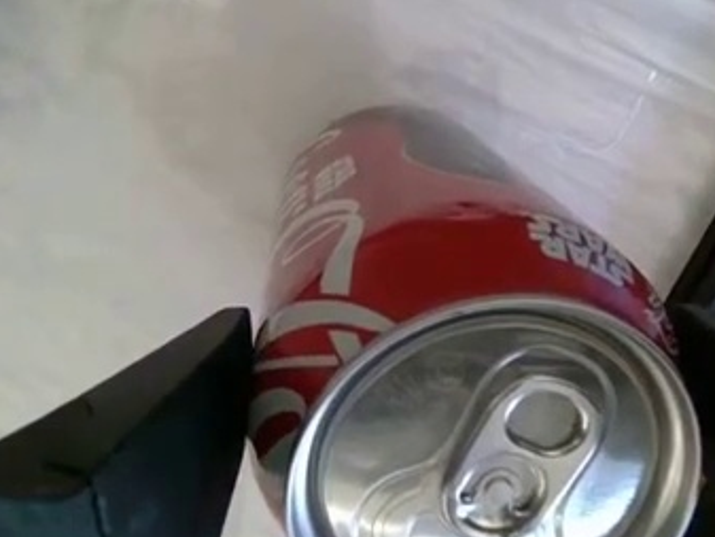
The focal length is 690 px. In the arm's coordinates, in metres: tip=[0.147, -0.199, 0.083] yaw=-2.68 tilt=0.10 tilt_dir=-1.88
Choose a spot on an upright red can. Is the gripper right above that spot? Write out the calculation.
Upright red can: pixel (457, 361)
Spot straight below the gripper: (468, 349)
Offset right in the picture: about -0.004 m
Offset up in the picture: about 0.009 m
Picture right, in the arm's axes = (cos(yaw), sin(yaw)) = (cos(-2.68), sin(-2.68)) = (-0.895, -0.445)
Picture up, in the arm's axes = (-sin(yaw), cos(yaw)) = (0.445, -0.895)
Move = offset right * picture right + offset up * picture up = -0.004 * (-0.895, -0.445) + 0.009 * (0.445, -0.895) = (0.008, -0.006) m
Target = tip + move = (0.147, -0.199) + (0.008, -0.006) = (0.155, -0.205) m
Distance to move = sqrt(0.008^2 + (-0.006)^2) = 0.010 m
Lined up (within 0.02 m)? 0.010 < 0.02, so yes
